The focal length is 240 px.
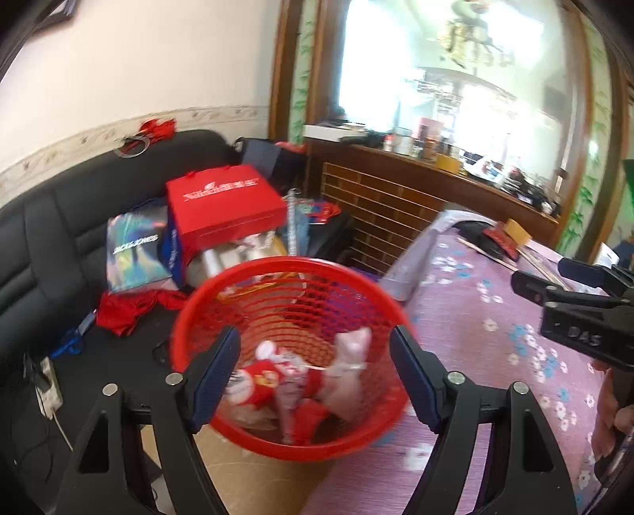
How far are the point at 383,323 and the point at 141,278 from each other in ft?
2.15

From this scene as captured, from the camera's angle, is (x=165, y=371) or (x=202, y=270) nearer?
(x=165, y=371)

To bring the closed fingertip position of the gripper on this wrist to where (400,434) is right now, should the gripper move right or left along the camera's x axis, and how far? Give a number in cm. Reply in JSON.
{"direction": "right", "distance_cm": 6.6}

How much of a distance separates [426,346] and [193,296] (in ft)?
0.76

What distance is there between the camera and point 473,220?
464mm

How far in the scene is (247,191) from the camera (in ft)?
2.50

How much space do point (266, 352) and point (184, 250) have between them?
1.583 feet

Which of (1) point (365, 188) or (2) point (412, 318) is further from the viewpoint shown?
(1) point (365, 188)

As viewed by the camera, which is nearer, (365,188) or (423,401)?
(423,401)

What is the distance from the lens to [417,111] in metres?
0.90

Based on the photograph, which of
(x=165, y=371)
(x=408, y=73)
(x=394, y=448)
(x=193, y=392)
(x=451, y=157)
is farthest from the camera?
(x=408, y=73)

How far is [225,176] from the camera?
2.620ft

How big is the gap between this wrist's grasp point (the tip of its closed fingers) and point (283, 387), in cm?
10.4

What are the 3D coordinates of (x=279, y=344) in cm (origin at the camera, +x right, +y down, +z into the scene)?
(-4.8, 10.8, 31.3)

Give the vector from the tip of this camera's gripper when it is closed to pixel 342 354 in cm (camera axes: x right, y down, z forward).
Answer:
(2.9, 6.4, 12.1)

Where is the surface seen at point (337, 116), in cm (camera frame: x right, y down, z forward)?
(11.1, -77.2, 110.8)

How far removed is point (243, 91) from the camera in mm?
1126

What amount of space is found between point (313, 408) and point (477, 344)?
0.20 metres

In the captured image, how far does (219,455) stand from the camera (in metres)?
0.22

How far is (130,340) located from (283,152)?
0.89 meters

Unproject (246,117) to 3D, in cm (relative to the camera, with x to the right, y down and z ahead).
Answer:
(-41.9, -88.0, 124.0)

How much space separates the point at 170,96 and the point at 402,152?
43.48 inches

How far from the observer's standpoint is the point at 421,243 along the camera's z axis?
515mm

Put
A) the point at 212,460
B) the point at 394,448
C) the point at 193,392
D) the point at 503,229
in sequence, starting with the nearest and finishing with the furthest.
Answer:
1. the point at 193,392
2. the point at 394,448
3. the point at 212,460
4. the point at 503,229

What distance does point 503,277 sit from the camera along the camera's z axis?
35.5 cm

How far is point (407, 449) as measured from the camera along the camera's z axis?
134 millimetres

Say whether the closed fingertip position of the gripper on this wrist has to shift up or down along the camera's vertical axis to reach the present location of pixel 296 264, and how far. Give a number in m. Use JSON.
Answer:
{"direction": "up", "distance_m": 0.034}
